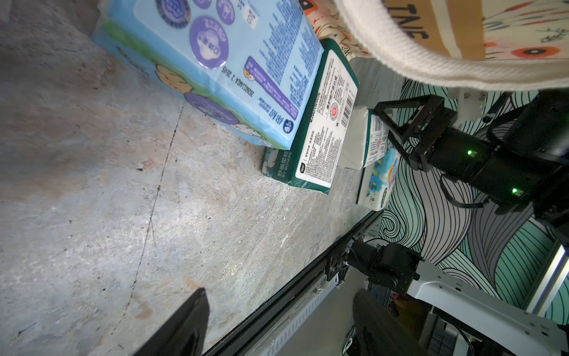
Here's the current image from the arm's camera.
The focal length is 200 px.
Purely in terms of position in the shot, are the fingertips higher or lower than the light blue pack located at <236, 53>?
lower

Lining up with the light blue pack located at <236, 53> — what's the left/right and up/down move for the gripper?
left: 2.7 cm and up: 9.8 cm

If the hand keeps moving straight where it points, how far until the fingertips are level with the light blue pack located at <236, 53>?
8.1 cm

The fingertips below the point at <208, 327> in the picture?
no

